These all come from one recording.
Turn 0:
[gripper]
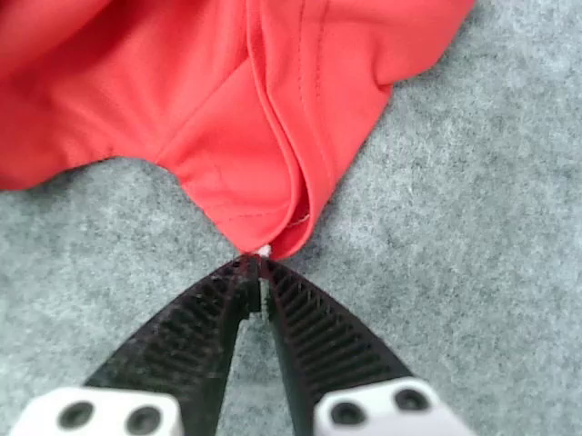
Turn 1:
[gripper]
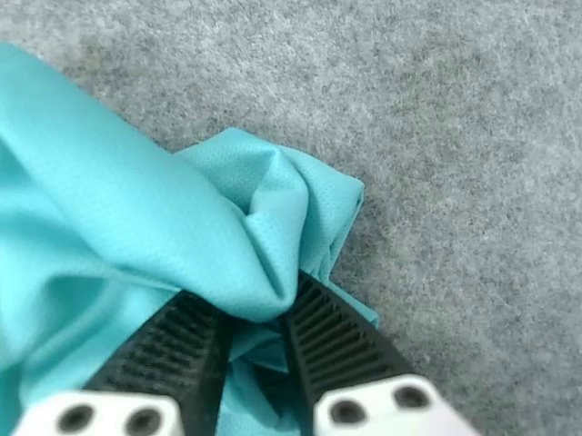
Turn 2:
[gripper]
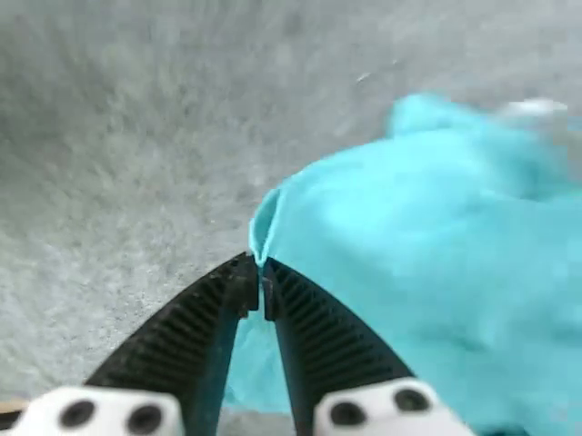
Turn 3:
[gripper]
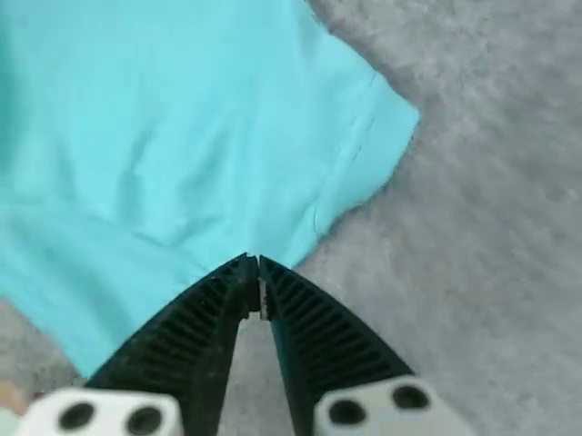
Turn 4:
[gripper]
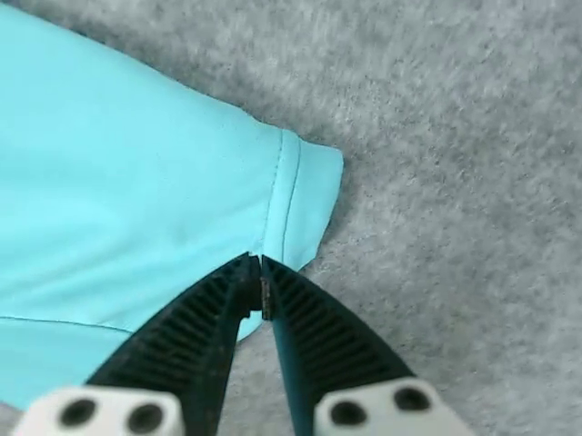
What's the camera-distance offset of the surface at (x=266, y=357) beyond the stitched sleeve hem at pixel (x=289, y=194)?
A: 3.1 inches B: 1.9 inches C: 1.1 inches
B
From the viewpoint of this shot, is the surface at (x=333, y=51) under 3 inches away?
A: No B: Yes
A
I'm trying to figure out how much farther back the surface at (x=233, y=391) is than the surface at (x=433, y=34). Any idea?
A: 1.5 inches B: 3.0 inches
B
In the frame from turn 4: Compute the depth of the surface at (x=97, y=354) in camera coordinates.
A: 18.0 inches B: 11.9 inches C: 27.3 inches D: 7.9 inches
D
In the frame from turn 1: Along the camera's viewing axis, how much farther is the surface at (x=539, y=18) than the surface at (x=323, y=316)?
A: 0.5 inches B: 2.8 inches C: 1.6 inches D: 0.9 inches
B
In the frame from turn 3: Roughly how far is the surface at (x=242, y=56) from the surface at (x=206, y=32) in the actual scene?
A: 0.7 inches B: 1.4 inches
A
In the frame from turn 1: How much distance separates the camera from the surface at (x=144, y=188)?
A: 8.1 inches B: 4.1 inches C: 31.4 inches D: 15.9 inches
B
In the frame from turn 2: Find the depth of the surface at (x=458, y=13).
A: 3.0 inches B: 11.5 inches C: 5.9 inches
C
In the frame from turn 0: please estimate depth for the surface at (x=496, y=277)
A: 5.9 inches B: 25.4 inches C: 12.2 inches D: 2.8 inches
A
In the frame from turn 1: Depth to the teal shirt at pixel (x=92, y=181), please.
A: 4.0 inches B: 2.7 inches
A
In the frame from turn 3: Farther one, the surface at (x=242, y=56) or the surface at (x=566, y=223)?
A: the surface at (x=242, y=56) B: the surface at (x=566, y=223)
B
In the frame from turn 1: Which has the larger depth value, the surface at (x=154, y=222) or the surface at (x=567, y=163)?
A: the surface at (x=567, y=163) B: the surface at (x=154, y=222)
A
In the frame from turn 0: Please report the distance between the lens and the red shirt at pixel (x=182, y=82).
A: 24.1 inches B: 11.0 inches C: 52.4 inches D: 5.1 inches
D
